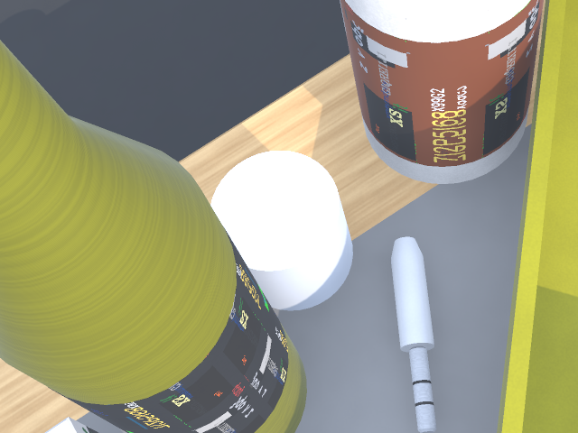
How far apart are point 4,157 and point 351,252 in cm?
20.9

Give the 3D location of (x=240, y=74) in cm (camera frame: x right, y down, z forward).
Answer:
(-5.0, -14.6, 92.0)

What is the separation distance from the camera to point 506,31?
10.52 inches

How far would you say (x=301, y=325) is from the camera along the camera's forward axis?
33.6cm

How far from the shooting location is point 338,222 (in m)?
0.30

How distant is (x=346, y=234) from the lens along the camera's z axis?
324 mm

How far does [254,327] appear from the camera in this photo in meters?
0.24

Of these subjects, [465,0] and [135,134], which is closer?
[465,0]

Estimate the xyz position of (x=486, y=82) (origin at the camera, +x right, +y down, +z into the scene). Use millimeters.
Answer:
(63, -43, 288)

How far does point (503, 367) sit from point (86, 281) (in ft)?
0.61

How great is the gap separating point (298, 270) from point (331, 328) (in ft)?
0.13

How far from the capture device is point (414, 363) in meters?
0.31

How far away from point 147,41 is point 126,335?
2.138 ft

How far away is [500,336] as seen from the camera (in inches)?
12.65

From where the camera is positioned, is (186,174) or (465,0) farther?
(465,0)

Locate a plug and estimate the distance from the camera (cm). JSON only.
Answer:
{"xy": [414, 324], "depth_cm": 31.6}

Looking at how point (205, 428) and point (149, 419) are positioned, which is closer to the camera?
point (149, 419)

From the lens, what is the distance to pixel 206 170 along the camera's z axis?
0.37 meters
